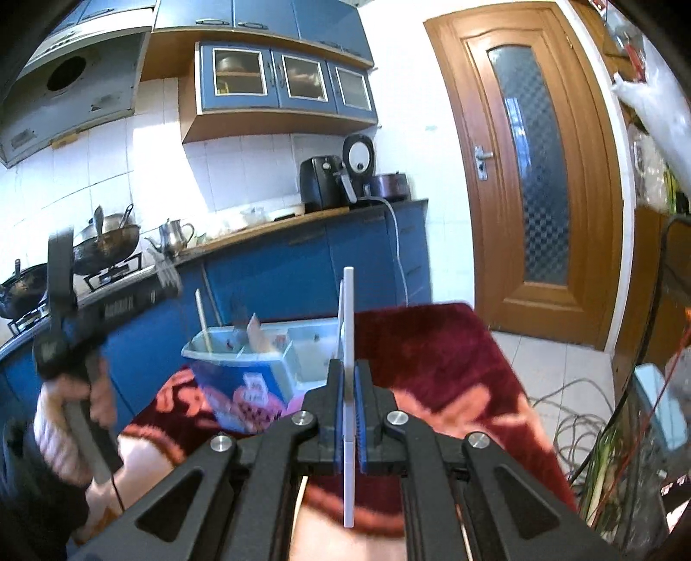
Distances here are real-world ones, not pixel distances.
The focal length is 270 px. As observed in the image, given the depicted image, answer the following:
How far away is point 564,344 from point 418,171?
130.2 centimetres

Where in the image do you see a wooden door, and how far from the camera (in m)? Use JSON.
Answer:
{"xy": [536, 173], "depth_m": 0.924}

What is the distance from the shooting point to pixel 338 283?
103.7cm

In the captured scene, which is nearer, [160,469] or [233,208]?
[160,469]

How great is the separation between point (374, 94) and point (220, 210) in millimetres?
1187

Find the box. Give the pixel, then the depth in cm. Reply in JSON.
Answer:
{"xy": [242, 376], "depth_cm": 23.5}

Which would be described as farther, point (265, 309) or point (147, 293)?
point (265, 309)

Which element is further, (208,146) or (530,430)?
(208,146)

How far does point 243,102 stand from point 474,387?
1.187 m

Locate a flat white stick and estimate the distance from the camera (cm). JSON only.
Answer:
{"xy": [349, 328], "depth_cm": 13.4}

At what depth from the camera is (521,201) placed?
3.385 feet

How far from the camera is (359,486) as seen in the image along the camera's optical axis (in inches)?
7.78

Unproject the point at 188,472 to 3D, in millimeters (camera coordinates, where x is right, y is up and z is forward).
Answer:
(-41, -45, 49)

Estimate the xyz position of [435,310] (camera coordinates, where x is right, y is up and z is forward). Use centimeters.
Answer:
(17.6, -2.3, 50.5)

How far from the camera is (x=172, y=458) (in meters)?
0.235

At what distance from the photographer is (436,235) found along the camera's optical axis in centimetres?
146.5

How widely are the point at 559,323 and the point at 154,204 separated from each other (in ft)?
6.732

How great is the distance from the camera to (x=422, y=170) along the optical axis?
53.53 inches

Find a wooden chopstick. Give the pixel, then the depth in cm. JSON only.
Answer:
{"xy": [203, 319], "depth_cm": 30.5}

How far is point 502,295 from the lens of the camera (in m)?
1.280

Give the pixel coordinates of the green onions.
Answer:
(605, 432)

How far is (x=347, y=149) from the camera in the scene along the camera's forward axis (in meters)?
1.336
